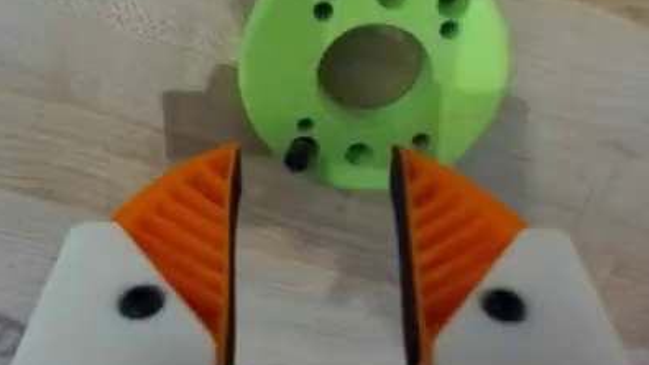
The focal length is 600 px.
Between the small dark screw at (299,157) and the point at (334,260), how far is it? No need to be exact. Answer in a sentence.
From the point at (334,260) to the small dark screw at (299,157) it is 7 cm.

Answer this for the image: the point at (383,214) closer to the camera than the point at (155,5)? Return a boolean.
false

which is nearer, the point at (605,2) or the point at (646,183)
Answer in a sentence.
Between the point at (605,2) and the point at (646,183), the lens is nearest to the point at (605,2).

